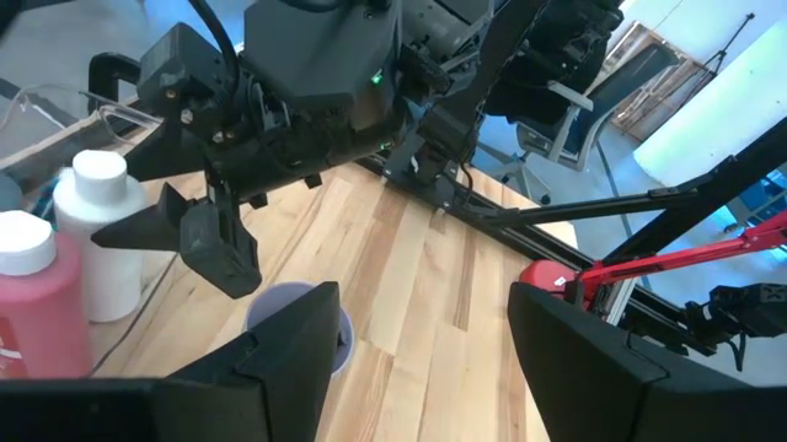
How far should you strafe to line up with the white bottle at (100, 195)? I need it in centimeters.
19.2 centimetres left
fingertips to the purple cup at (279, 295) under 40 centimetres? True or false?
True
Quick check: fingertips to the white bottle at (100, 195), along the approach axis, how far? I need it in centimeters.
13.6 centimetres
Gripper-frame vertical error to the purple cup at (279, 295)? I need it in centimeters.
9.2 centimetres down
